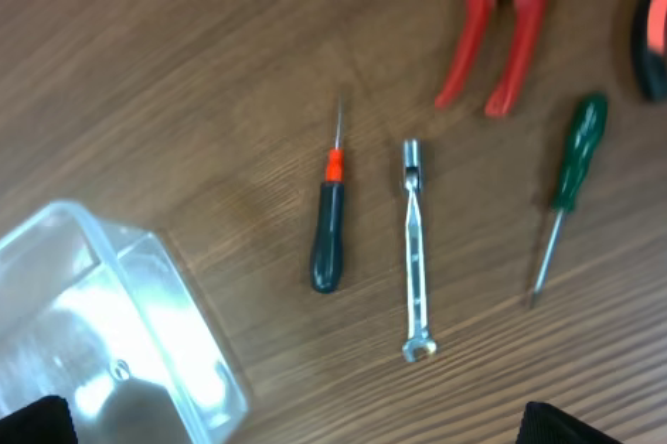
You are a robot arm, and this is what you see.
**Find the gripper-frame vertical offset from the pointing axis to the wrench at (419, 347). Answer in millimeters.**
115 millimeters down

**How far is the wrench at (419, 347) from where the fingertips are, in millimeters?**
232 millimeters

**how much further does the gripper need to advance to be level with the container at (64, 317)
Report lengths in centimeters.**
25.2 centimeters

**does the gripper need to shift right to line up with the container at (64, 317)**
No

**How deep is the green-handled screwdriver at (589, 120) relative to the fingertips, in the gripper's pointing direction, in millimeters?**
211 millimeters

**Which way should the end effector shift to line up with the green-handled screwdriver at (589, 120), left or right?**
Right

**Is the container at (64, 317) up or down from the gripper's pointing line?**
Down

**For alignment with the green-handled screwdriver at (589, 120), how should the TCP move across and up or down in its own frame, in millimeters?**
175 millimeters to the right, 30 millimeters up

